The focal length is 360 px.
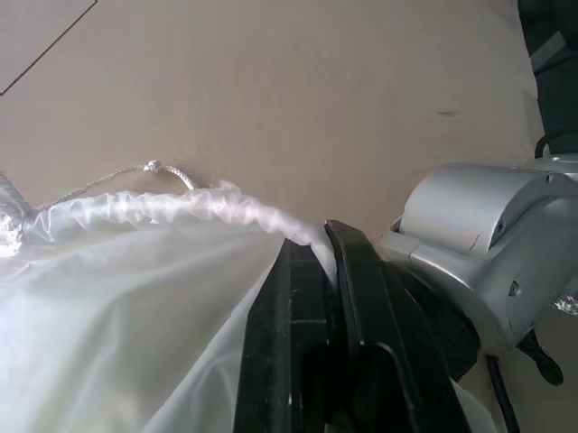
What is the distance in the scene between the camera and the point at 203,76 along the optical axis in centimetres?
23.5

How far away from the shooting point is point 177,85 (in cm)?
22.6

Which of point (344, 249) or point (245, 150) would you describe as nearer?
point (344, 249)

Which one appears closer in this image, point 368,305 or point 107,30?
point 368,305

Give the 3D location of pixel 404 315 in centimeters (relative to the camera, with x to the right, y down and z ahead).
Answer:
(2.0, 1.7, 6.2)

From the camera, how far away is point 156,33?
0.24m

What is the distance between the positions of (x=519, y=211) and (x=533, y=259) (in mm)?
16

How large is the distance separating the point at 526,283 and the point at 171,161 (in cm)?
17.8

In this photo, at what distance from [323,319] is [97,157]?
176 millimetres

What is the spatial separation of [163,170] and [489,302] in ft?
0.56

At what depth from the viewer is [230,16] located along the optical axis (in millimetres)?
268

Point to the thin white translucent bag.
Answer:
(116,298)

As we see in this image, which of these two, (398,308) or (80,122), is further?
(80,122)

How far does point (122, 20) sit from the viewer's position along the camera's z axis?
0.24 metres

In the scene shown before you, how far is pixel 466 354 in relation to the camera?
4.36 inches

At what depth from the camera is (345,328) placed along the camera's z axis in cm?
6.3

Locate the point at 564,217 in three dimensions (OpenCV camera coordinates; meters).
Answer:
(0.093, 0.000, 0.120)

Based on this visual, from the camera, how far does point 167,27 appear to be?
0.809ft

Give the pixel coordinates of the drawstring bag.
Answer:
(180, 212)
